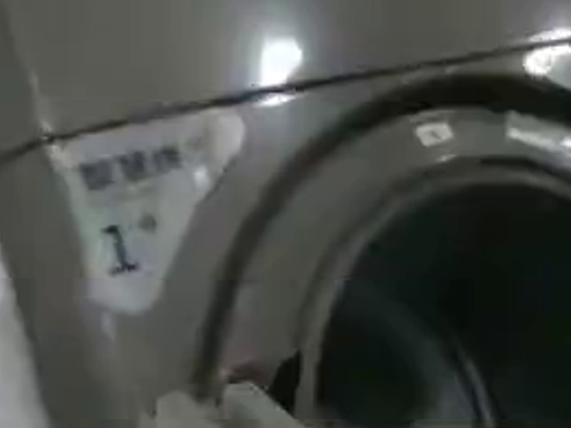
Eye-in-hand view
Is pixel (545, 151) at a shallower depth than pixel (9, 151)? True or false?

false

Say the depth of pixel (153, 100). I need it in metres. Roughly is fine. Reply in plain English.

0.53m or so.

Which of these two is further from the camera: pixel (153, 396), pixel (349, 87)? Reply in plain English.

pixel (349, 87)

For this image, is pixel (276, 340) less than 0.61m away from the camera? True or false?

true

Measure the straight-line distance from pixel (545, 151) to pixel (153, 396). I need it in metres. Roughly is fine. Reply in plain English.

0.37m

Work out how far pixel (345, 115) is from the camera's viewpoint. I need it in metres. Roughly is fine. Reply in plain English.

About 0.56m.

Estimate the distance that separates pixel (345, 115) and pixel (9, 151). I need it in metres. Roughly is fine. Reply in plain English.

That's roughly 0.23m.

